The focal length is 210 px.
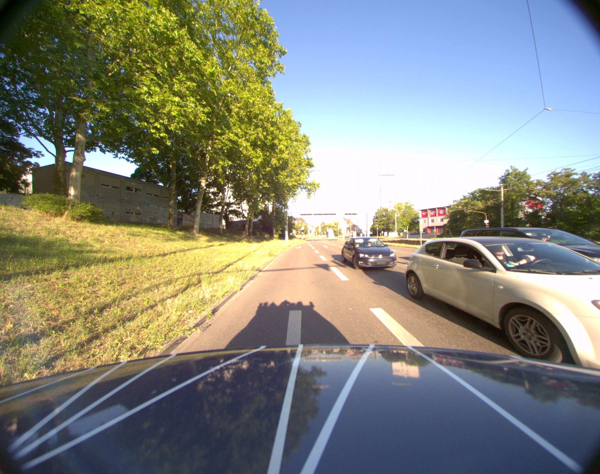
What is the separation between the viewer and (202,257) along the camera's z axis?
1192 cm

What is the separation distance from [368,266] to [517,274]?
504cm

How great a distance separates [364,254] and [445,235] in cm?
6148

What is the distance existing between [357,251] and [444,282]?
563 cm

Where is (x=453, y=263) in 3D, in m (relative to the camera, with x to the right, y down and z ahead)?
(3.03, 0.48, 4.18)

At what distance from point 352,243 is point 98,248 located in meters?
10.9

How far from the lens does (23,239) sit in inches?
265

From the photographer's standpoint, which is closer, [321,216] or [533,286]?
[533,286]

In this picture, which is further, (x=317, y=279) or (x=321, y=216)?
(x=321, y=216)

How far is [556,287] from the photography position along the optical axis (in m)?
2.61

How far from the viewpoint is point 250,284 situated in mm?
7751

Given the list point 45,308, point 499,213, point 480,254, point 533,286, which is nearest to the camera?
point 533,286

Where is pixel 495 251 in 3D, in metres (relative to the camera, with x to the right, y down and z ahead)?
(3.18, 0.19, 3.45)

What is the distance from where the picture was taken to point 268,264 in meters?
12.3

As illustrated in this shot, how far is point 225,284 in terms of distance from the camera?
7258 mm

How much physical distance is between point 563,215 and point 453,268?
52.0 meters

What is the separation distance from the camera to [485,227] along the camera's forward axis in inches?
1876

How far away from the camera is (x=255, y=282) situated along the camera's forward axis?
311 inches

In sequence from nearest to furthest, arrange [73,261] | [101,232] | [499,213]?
[73,261], [101,232], [499,213]

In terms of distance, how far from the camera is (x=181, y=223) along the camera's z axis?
3280 centimetres

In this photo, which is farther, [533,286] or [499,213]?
[499,213]

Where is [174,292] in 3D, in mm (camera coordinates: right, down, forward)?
(-3635, 1535, 6050)

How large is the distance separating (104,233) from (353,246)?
41.3ft
